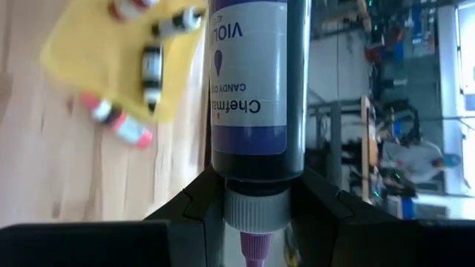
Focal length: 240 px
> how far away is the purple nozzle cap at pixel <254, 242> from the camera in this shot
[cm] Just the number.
8.5
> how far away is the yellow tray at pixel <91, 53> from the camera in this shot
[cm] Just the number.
35.6
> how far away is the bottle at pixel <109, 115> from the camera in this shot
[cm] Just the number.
34.7
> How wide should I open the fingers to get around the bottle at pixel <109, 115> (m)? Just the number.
0.029
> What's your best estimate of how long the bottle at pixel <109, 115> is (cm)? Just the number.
11.9
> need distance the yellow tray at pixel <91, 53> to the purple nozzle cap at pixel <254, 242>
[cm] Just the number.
38.3
